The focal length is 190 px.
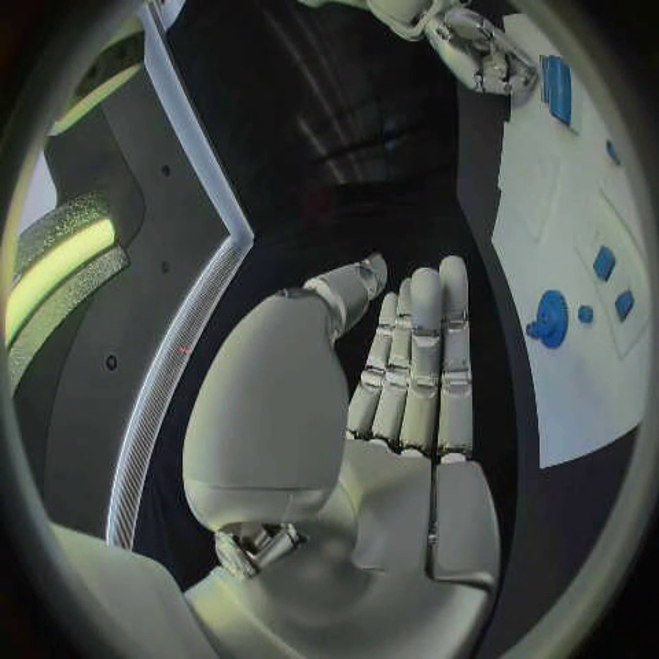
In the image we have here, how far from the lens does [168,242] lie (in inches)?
48.59

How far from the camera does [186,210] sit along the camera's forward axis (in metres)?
1.357

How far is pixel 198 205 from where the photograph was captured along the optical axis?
147.3 cm

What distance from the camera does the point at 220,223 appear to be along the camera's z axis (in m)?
1.734

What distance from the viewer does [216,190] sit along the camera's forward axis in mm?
1635

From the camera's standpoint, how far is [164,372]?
115.3 centimetres

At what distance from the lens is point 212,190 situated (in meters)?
1.587

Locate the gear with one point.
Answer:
[549,316]
